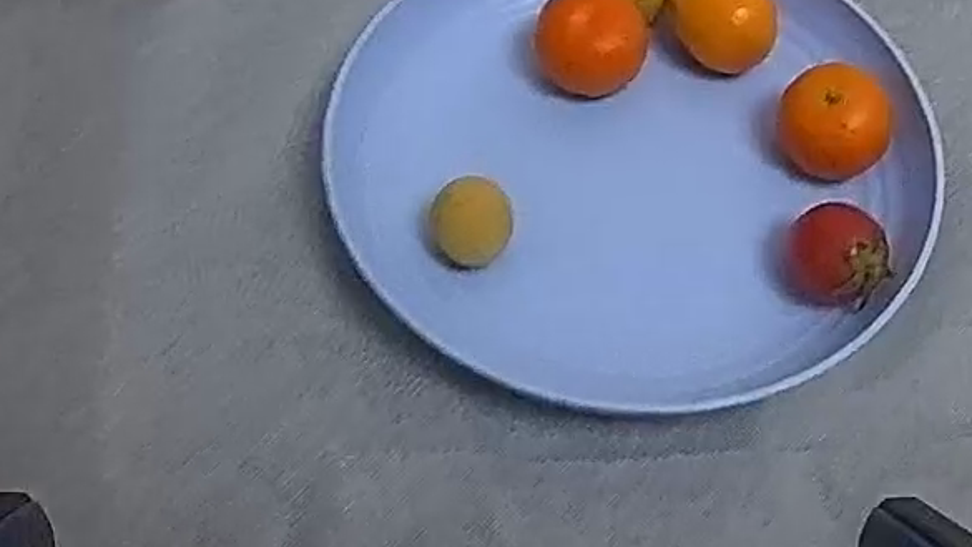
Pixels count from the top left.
To be in the horizontal centre of the wrist-camera image, the red fruit near 839,253 would need to be nudged to the left.
In image terms, the vertical direction the light blue plate near 432,128 must move to reach the red fruit near 839,253 is down.
For the light blue plate near 432,128 to get to the red fruit near 839,253, it must be dragged across the image to the right.
